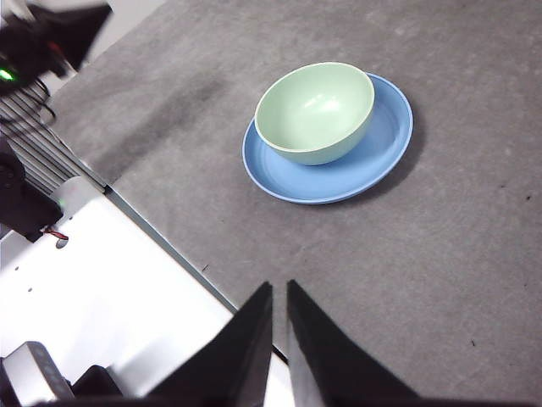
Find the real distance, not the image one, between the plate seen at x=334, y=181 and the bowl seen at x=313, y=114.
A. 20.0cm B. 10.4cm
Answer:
B.
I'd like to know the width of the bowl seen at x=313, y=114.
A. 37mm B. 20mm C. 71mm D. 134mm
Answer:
D.
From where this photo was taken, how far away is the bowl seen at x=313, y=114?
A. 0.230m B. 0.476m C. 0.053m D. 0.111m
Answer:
B.
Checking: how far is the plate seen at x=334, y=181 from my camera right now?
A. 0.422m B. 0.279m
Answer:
A.
